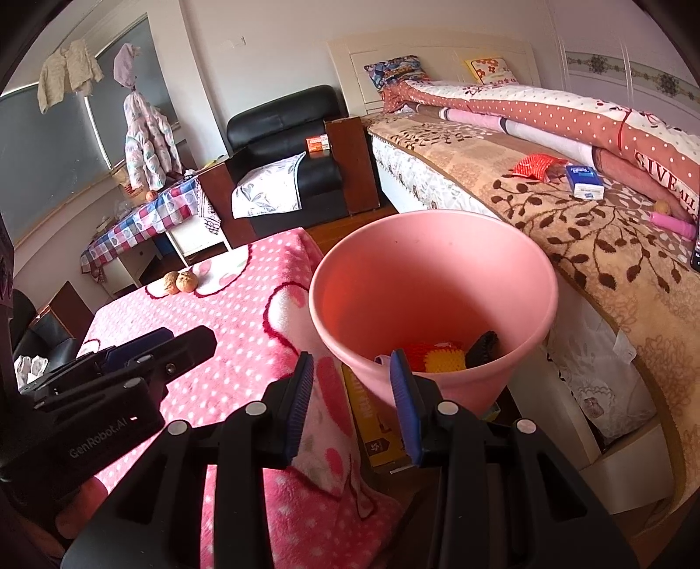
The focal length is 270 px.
Which one is more distant from the lens: pixel x=564, y=223 or pixel x=174, y=198? -> pixel x=174, y=198
How far from pixel x=564, y=223 is pixel x=201, y=89? -> approximately 218.2cm
What's the depth of pixel x=201, y=89 in this frame? -> approximately 131.1cm
